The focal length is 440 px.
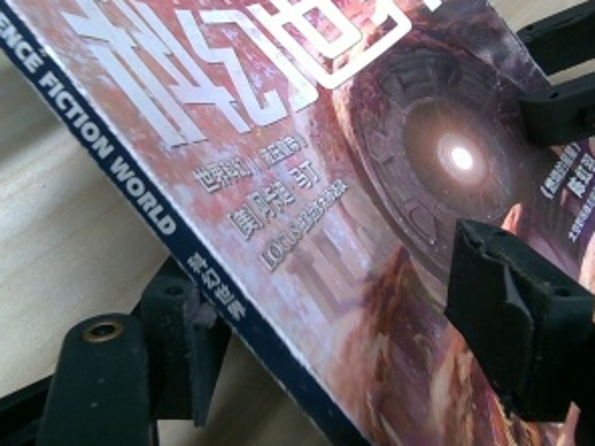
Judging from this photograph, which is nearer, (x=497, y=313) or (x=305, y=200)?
(x=497, y=313)

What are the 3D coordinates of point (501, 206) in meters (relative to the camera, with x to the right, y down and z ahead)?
(0.074, -0.006, 0.157)

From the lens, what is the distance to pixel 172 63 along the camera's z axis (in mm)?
104

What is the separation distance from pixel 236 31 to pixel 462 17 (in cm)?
9.6

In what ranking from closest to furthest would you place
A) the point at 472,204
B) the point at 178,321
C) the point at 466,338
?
the point at 178,321
the point at 466,338
the point at 472,204

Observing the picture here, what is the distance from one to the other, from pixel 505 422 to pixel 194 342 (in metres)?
0.074

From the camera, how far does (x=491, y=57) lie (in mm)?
171

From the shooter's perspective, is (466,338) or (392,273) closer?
(466,338)

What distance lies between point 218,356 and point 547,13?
255mm

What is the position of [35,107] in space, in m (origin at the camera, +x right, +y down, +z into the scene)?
(-0.073, -0.032, 0.122)

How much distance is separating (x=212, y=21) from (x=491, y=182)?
10.9cm

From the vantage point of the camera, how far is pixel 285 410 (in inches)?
4.40

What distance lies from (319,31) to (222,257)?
0.102 meters

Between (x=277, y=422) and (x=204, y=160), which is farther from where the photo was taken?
(x=277, y=422)

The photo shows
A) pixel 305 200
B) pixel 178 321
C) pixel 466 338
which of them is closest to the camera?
pixel 178 321

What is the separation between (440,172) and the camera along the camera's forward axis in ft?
0.490

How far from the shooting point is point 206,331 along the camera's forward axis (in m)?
0.076

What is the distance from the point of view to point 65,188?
0.117 meters

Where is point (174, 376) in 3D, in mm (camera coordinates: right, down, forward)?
(-20, 25, 71)

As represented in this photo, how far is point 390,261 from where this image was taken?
120 mm

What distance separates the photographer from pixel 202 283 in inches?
2.88

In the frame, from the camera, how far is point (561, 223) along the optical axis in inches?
6.58

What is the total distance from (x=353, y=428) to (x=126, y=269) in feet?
0.232
